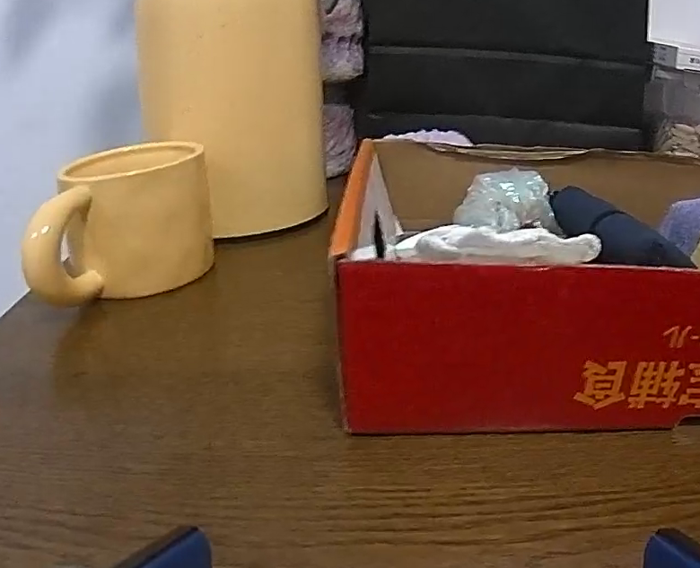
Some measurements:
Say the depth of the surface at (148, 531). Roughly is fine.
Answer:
21 cm
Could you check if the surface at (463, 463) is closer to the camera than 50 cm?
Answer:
Yep
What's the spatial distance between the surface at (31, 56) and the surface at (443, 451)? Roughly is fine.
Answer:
73 cm
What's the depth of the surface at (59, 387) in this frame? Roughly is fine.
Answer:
30 cm
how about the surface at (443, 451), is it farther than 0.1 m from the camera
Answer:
Yep
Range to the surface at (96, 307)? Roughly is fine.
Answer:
38 cm
